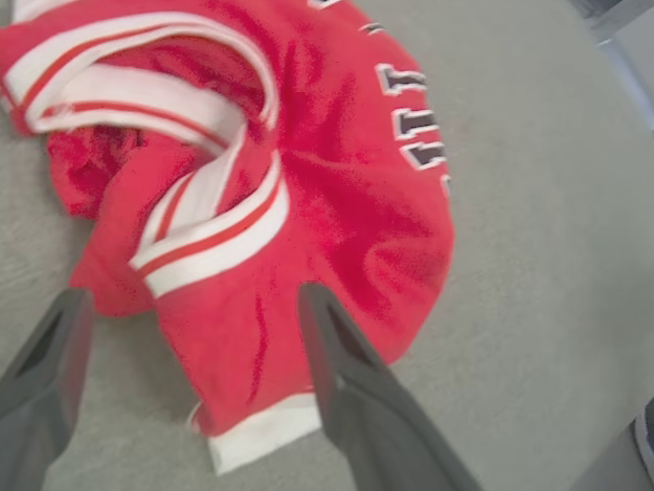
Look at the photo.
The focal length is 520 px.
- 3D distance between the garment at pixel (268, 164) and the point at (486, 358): 179 millimetres.
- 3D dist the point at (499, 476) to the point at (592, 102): 358 millimetres.
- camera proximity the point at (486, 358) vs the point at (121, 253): The point at (121, 253).
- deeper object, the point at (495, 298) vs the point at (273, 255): The point at (495, 298).
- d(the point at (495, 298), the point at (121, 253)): 222 millimetres.
